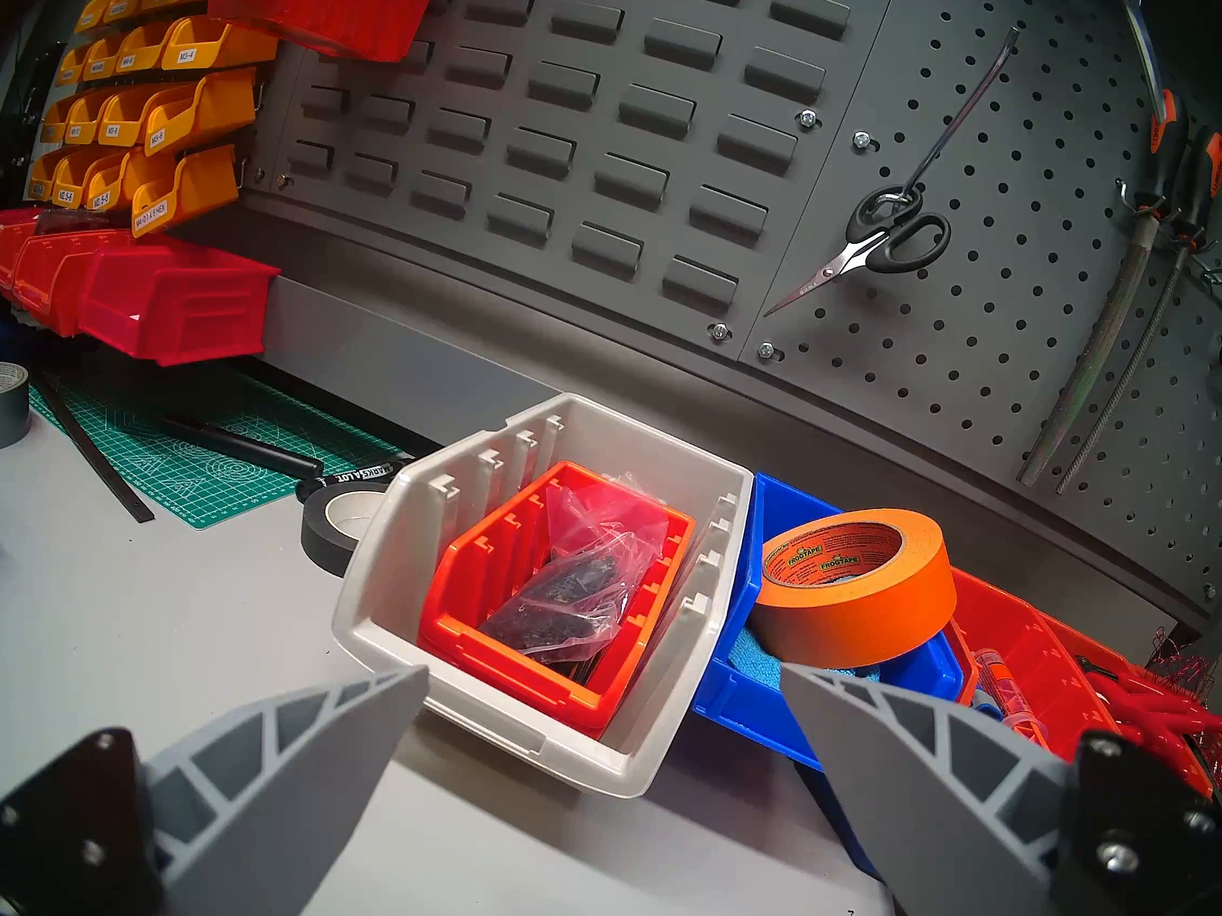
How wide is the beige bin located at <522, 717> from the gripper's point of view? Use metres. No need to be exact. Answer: 0.15 metres
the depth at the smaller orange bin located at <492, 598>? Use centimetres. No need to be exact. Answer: 29 centimetres
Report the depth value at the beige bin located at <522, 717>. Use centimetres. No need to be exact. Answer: 21 centimetres
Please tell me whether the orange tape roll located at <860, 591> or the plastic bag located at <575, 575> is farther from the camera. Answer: The plastic bag
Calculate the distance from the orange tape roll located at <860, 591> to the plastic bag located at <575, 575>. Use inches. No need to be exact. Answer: 6 inches
